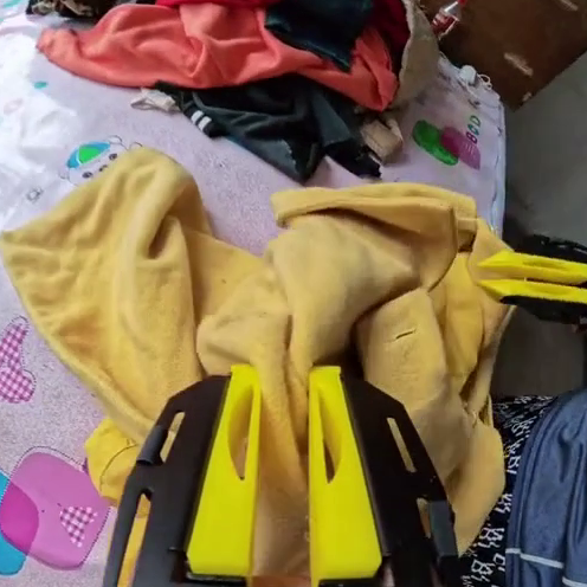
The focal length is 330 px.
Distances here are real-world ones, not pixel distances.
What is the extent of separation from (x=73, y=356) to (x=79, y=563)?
224mm

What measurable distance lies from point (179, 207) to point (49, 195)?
18.8cm

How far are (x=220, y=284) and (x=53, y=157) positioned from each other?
30.9 centimetres

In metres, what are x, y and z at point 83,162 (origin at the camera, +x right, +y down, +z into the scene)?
(-0.272, -0.189, 0.384)

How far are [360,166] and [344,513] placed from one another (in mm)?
535

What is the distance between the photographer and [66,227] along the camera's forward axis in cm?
33.5

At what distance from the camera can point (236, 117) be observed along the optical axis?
45.3cm

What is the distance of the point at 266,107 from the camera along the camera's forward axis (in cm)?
47.5

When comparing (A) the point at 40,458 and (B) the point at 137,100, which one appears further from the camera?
(B) the point at 137,100

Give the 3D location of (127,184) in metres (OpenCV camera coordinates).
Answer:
(-0.185, -0.132, 0.349)

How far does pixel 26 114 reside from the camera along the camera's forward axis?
1.255ft

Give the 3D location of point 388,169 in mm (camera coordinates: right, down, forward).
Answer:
(166, -222, 569)

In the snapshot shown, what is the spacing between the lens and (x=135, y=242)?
272mm

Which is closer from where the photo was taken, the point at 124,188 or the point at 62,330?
the point at 62,330

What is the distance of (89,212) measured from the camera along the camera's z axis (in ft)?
1.137

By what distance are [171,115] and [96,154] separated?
0.127 m

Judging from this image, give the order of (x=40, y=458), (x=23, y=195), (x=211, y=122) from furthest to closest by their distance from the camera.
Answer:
(x=211, y=122)
(x=23, y=195)
(x=40, y=458)

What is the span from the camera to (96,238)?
341 millimetres

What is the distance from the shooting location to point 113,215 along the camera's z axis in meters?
0.345

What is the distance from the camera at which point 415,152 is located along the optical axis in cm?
62.5

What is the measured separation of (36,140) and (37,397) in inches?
14.24

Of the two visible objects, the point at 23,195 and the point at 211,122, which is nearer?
the point at 23,195

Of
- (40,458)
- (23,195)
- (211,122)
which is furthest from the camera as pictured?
(211,122)
